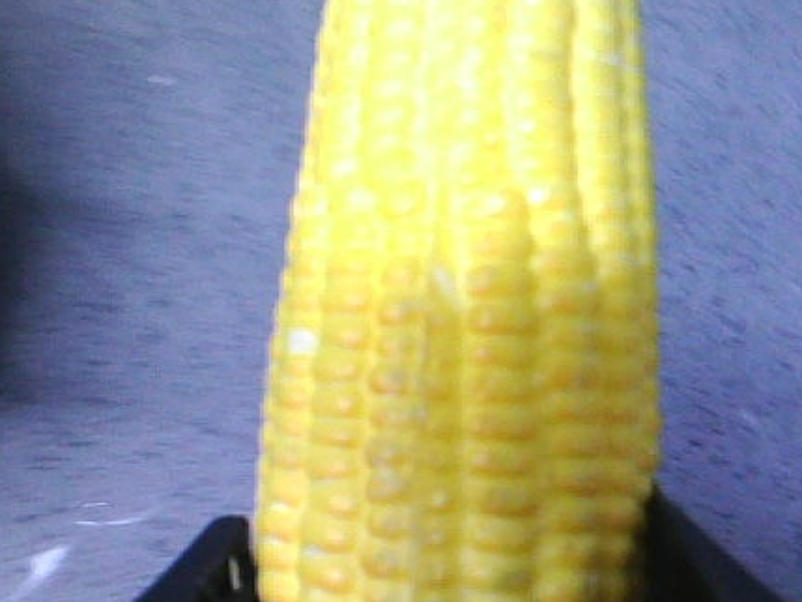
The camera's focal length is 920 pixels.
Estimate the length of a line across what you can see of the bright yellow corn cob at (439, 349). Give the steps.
Actual size ≈ 4.2 cm
Opposite edges: (271, 348), (654, 351)
Size in pixels = √((654 - 271)² + (351 - 348)²) = 383 px
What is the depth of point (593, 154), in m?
0.10
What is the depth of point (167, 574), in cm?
9.0
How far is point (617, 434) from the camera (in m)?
0.10
